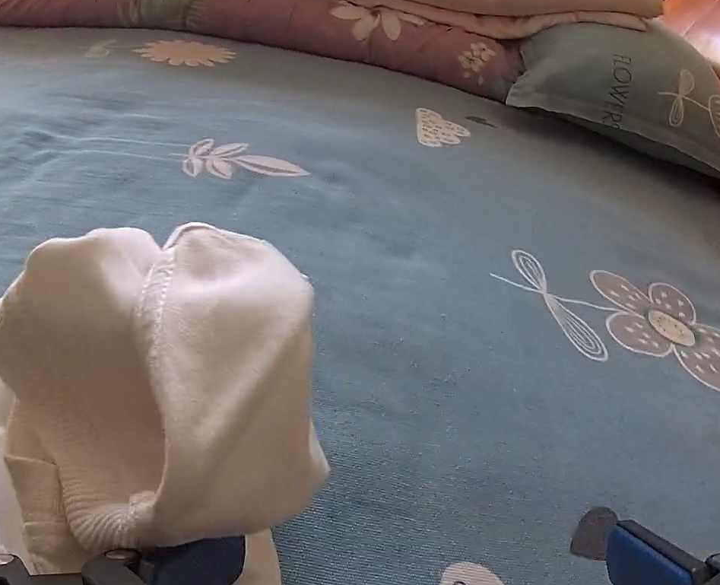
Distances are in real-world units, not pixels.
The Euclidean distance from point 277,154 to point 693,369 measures 0.408 m.
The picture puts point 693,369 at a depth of 0.391 m.
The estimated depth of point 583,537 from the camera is 0.247 m.
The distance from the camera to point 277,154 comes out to 0.519 m.
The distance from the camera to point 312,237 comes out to 0.416 m.
